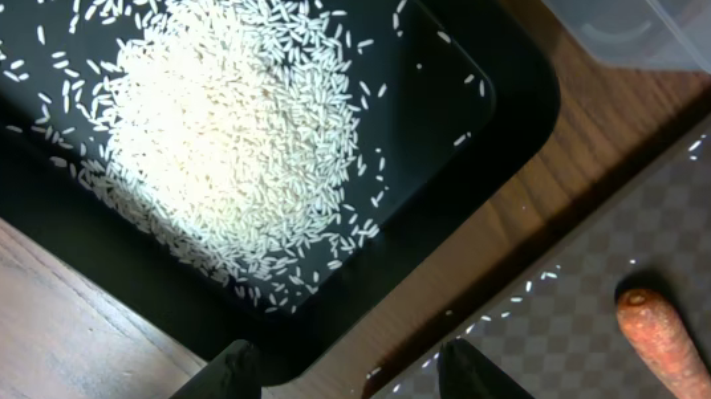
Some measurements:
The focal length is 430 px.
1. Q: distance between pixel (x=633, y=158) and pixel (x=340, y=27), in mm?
160 millimeters
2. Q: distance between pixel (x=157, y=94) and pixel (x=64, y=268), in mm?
106 millimeters
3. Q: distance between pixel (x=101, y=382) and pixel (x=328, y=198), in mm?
169 millimeters
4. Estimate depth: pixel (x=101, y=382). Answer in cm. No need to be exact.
Approximately 24 centimeters.
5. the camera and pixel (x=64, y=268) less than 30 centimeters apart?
Yes
